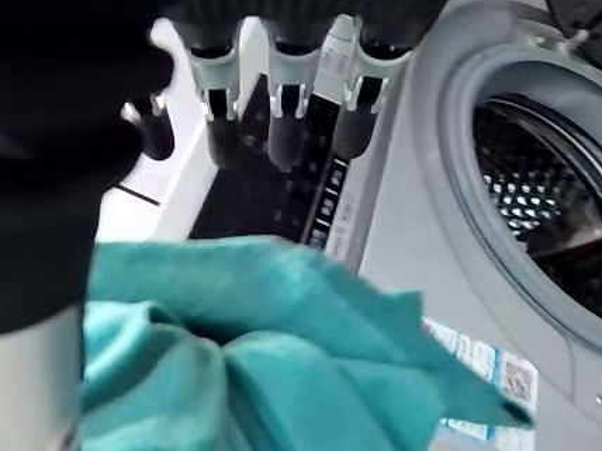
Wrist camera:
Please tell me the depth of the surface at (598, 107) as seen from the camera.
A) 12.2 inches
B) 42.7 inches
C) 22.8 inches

C

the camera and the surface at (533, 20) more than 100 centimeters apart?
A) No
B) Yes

A

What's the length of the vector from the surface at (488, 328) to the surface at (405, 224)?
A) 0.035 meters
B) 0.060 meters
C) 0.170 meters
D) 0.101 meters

D

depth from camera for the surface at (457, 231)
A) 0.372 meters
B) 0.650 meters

A

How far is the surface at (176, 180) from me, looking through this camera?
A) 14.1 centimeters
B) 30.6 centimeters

B

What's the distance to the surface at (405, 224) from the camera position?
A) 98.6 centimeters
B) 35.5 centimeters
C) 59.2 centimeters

B

